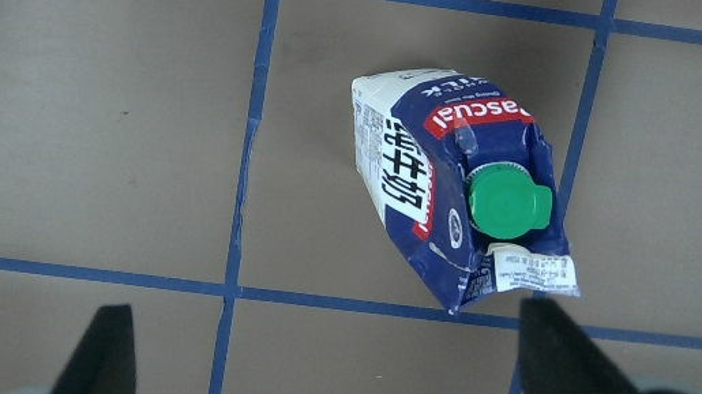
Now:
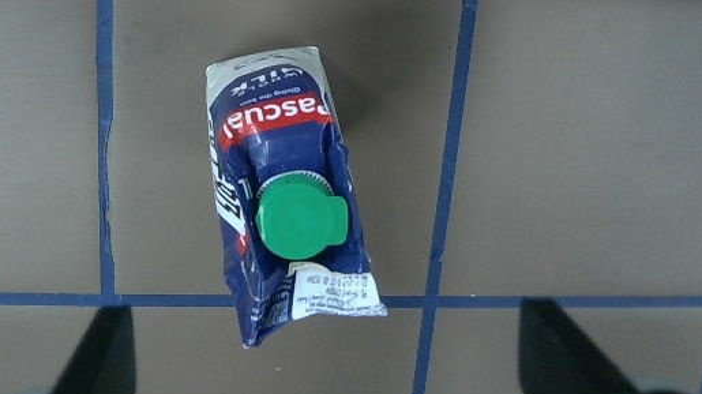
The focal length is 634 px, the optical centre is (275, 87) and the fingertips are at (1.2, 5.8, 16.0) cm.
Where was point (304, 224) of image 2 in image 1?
[511, 207]
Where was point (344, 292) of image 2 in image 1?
[543, 271]
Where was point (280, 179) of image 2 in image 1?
[489, 167]
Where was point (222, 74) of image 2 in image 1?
[387, 82]
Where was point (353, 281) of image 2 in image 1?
[552, 262]
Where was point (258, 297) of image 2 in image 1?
[468, 268]
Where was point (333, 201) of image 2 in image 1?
[539, 189]
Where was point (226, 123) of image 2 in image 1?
[437, 115]
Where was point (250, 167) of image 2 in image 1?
[462, 154]
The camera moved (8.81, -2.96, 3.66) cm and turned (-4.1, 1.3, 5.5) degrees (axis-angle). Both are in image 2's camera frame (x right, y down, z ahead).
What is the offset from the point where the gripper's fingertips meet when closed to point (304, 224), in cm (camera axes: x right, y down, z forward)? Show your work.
In image 1: (511, 207)
Lens distortion: small
Without the rotation = (511, 207) rotated by (4.1, -1.3, -5.5) degrees = (501, 138)
Disparity in x = 501 − 304 = 197 px
Pixels from centre = 501 − 275 = 226 px
Depth = (focal length × move right − pixels from centre × move ahead) / disparity = (634 × 8.81 − 226 × 3.66) / 197 = (5585.54 − 827.16) / 197 = 4758.38 / 197 = 24.2 cm
Right of the camera = (x − centre x) × depth / focal length = (304 − 275) × 24.2 / 634 = 1.1 cm
Down from the camera = (y − centre y) × depth / focal length = (224 − 87) × 24.2 / 634 = 5.2 cm
From the fingertips = (right, down, depth) − fingertips = (1.1, 5.2, 24.2) − (1.2, 5.8, 16.0) = (-0.1, -0.6, 8.2) cm
Between the fingers? no
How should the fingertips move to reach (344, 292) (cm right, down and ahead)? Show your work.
In image 1: (543, 271)
Lens distortion: small
Without the rotation = (543, 271) rotated by (4.1, -1.3, -5.5) degrees = (536, 196)
Disparity in x = 536 − 344 = 192 px
Pixels from centre = 536 − 275 = 261 px
Depth = (focal length × move right − pixels from centre × move ahead) / disparity = (634 × 8.81 − 261 × 3.66) / 192 = (5585.54 − 955.26) / 192 = 4630.28 / 192 = 24.1 cm
Right of the camera = (x − centre x) × depth / focal length = (344 − 275) × 24.1 / 634 = 2.6 cm
Down from the camera = (y − centre y) × depth / focal length = (292 − 87) × 24.1 / 634 = 7.8 cm
From the fingertips = (right, down, depth) − fingertips = (2.6, 7.8, 24.1) − (1.2, 5.8, 16.0) = (1.4, 2.0, 8.1) cm
Between the fingers? no
